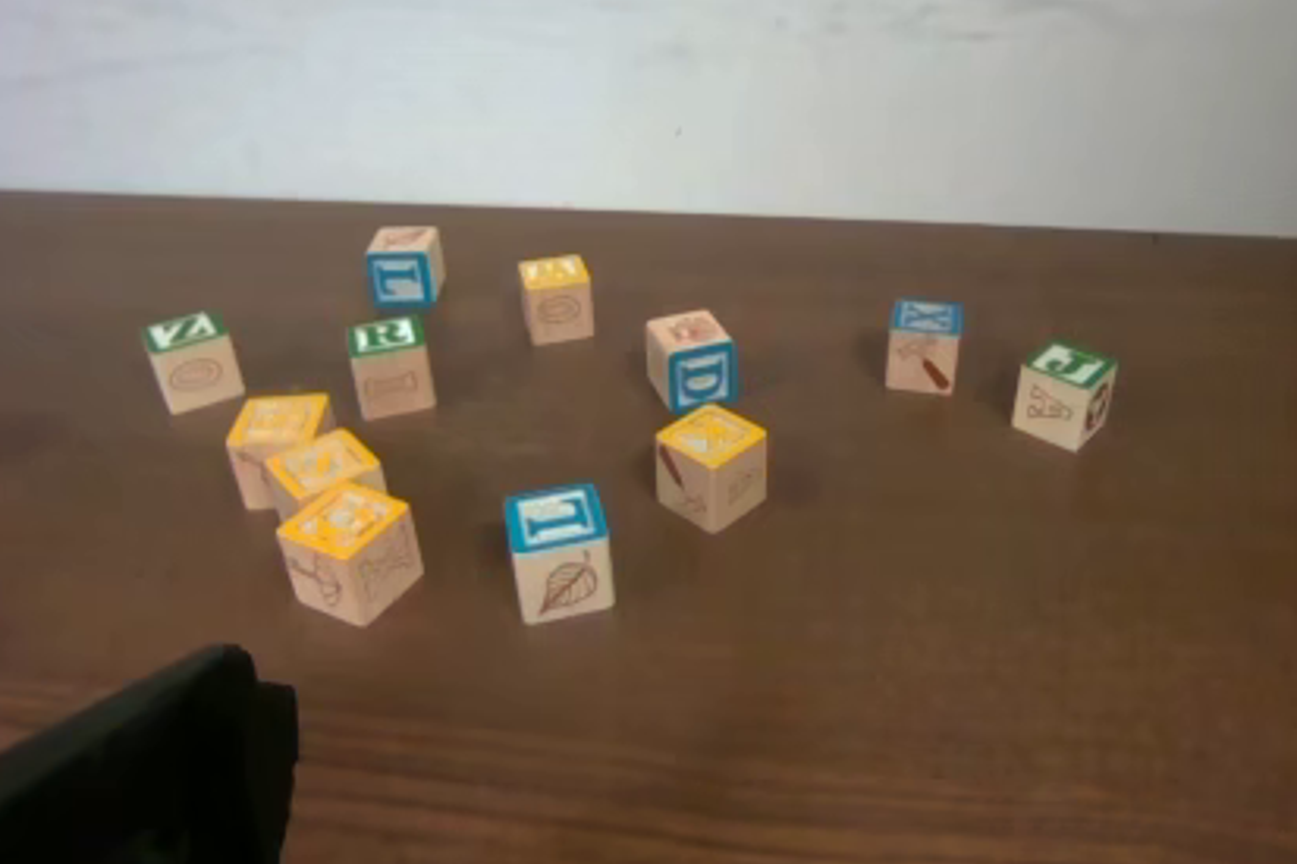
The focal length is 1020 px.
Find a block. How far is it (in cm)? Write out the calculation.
Location: (557, 523)
Opposite edges: (550, 492), (573, 615)
Apparent span = sqrt((573 - 550)**2 + (615 - 492)**2) = 125 px
True span ~ 4.1 cm
Depth = focal length * true span / apparent span = 1020 * 4.1 / 125 = 33.5 cm
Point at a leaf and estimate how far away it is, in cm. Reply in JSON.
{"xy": [569, 585], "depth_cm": 33.1}
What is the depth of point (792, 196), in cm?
62.4
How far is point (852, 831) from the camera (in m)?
0.27
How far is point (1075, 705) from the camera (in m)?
0.31
